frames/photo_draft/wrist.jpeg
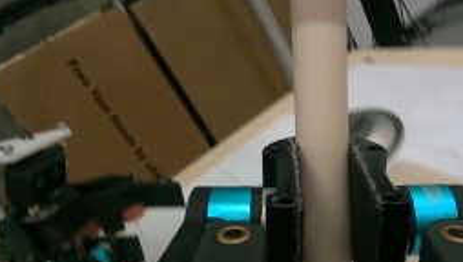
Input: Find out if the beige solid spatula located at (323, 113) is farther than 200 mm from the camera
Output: nope
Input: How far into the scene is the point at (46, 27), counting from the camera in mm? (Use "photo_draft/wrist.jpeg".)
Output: 2507 mm
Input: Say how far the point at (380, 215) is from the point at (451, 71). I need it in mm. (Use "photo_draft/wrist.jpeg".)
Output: 416 mm
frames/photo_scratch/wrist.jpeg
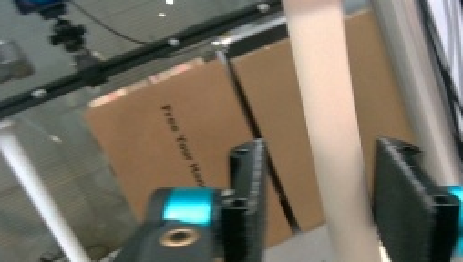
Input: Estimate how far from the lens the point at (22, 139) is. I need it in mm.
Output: 2574 mm
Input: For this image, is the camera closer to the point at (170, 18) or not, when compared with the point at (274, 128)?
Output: nope
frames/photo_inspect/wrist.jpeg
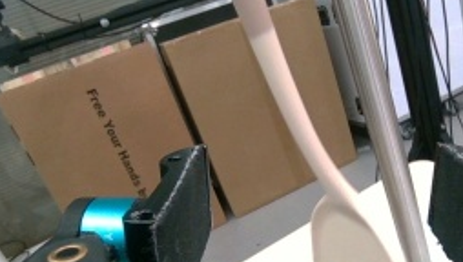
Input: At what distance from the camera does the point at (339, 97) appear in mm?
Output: 1972 mm
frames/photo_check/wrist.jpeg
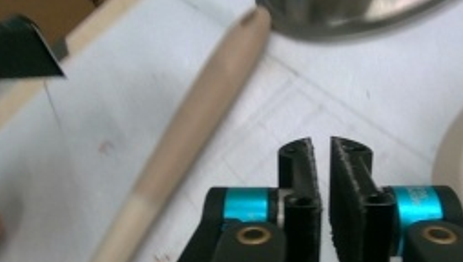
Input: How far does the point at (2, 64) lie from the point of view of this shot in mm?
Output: 181 mm
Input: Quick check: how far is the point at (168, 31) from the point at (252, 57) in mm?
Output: 100 mm
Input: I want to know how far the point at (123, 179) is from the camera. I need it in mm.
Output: 218 mm
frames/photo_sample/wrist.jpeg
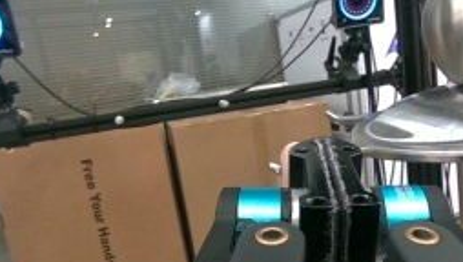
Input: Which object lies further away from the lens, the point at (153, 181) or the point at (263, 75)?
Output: the point at (263, 75)
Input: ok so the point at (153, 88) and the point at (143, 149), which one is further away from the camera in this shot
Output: the point at (153, 88)
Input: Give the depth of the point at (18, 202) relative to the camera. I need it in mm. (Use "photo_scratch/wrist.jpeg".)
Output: 2567 mm
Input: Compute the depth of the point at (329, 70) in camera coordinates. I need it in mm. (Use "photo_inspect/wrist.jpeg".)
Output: 1929 mm
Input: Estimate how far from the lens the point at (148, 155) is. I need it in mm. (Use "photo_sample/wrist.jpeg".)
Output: 1654 mm
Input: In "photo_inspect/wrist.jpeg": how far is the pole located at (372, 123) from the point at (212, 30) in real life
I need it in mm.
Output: 1605 mm
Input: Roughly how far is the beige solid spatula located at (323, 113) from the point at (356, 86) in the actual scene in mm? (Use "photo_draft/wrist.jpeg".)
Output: 452 mm
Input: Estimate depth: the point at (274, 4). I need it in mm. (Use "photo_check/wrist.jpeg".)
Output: 233 mm
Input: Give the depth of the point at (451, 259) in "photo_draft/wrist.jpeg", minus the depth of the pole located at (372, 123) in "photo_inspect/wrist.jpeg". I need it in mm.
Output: -176 mm
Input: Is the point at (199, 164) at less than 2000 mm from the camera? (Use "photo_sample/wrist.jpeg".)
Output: yep
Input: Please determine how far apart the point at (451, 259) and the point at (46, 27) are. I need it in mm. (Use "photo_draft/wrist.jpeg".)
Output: 2758 mm
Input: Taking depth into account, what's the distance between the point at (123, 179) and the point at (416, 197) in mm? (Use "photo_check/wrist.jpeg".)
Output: 172 mm
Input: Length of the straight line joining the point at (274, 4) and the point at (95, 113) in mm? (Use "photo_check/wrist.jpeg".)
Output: 136 mm
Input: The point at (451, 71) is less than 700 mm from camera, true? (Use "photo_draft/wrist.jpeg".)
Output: yep
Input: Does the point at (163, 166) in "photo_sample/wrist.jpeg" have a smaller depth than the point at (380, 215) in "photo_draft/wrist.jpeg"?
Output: nope
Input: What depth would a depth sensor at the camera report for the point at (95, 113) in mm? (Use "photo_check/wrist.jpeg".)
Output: 274 mm
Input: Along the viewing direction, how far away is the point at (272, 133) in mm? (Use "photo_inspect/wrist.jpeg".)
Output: 1907 mm
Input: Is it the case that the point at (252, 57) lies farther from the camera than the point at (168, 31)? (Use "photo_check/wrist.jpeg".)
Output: nope
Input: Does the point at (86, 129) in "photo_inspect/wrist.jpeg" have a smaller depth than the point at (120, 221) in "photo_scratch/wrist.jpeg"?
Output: yep
